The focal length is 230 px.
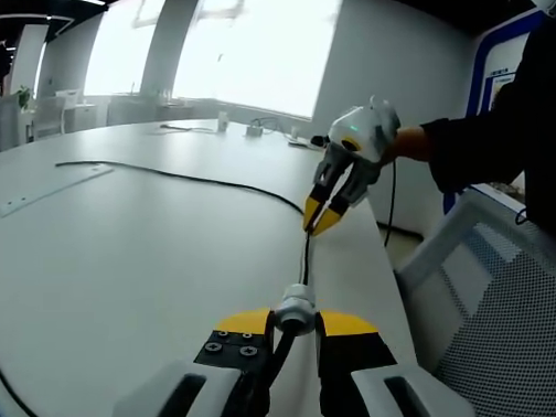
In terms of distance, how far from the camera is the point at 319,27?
1.911 meters

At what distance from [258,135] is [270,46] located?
1533 mm

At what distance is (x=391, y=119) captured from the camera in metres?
0.231

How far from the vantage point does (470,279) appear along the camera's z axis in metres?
0.184

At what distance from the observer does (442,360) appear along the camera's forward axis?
0.147 meters

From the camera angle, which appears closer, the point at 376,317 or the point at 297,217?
the point at 376,317

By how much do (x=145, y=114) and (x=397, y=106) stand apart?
2.567 m

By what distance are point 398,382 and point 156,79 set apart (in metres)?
3.386

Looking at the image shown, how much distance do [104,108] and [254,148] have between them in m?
3.303

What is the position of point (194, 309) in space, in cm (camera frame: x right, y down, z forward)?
(-7.6, 9.0, 18.6)

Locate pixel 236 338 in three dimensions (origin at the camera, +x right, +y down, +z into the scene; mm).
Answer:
(-18, 53, 85)

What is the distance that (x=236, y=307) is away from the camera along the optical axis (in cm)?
20.1

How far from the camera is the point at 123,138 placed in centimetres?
71.5

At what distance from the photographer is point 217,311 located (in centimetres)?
19.0

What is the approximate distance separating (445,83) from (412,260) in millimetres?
2520

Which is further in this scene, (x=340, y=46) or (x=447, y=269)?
(x=340, y=46)

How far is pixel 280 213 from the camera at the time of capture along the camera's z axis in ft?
1.346

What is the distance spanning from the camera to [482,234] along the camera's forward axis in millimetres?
197

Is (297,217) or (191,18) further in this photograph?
(191,18)

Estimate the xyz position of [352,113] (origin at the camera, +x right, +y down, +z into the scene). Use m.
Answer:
(0.089, -0.116, 0.256)

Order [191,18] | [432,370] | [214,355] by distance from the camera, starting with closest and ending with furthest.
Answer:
[214,355] → [432,370] → [191,18]

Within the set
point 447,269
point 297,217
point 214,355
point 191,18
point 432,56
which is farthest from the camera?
point 191,18

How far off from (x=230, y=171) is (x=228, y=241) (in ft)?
1.040
